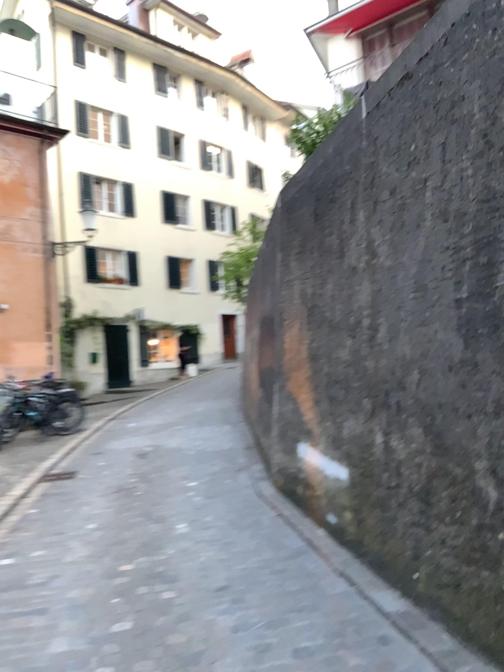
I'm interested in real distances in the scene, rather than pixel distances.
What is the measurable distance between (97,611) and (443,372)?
2162 mm

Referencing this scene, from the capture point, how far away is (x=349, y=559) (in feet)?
11.2

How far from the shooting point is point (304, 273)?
4.44m

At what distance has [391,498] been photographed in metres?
2.99

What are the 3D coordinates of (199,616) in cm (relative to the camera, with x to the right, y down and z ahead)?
(-26, 146, 287)

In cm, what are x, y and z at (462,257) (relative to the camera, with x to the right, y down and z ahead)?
(96, -32, 255)

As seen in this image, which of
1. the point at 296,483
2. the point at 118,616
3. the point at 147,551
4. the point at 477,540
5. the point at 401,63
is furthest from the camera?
the point at 296,483

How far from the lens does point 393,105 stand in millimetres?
3215

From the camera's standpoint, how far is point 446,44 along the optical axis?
277cm

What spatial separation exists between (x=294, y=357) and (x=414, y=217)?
194 centimetres

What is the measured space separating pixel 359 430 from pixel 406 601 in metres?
0.97

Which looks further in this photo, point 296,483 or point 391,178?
point 296,483

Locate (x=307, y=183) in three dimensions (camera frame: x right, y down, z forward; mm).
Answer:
(458, -1180, 4594)

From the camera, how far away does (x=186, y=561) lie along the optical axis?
360 cm

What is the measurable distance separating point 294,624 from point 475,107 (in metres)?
2.57

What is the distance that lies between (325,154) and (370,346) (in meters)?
1.67

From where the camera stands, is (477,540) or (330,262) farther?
(330,262)

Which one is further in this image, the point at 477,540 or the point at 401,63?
the point at 401,63

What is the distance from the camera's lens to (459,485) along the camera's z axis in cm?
245

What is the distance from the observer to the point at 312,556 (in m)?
3.60

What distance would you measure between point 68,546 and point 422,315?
9.54ft

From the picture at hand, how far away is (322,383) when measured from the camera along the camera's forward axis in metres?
4.05

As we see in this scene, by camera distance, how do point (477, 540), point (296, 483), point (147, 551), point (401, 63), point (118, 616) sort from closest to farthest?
point (477, 540), point (118, 616), point (401, 63), point (147, 551), point (296, 483)
